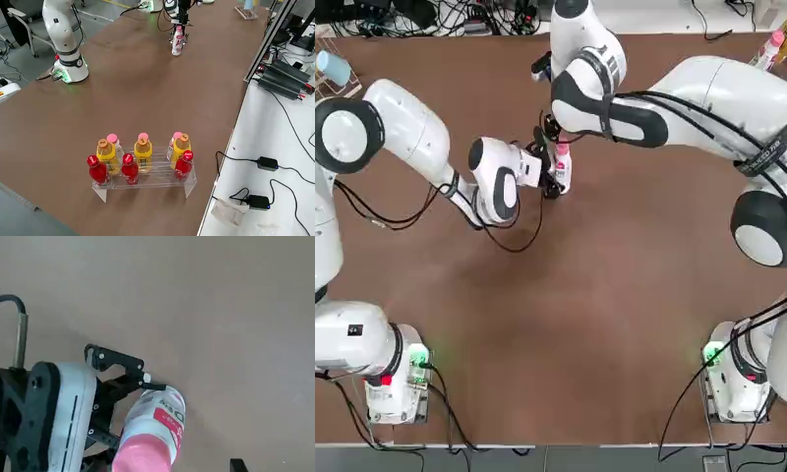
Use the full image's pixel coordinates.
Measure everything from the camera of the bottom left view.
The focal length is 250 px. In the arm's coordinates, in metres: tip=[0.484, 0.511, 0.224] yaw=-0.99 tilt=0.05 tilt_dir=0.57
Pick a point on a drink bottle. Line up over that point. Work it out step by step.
Drink bottle: at (160, 420)
Going straight down, the gripper lands at: (171, 452)
Error right in the image ≈ -0.011 m
Error up in the image ≈ 0.016 m
Image right, in the arm's axes = (cos(yaw), sin(yaw)) = (cos(-0.99), sin(-0.99)) = (0.549, -0.836)
Image up, in the arm's axes = (-sin(yaw), cos(yaw)) = (0.836, 0.549)
Move = error right * image right + error up * image up = -0.011 * (0.549, -0.836) + 0.016 * (0.836, 0.549) = (0.007, 0.018) m
New position = tip + move = (0.484, 0.511) + (0.007, 0.018) = (0.491, 0.529) m
Length of the move = sqrt(0.007^2 + 0.018^2) = 0.019 m
Already lined up (within 0.02 m)? 0.019 < 0.02, so yes
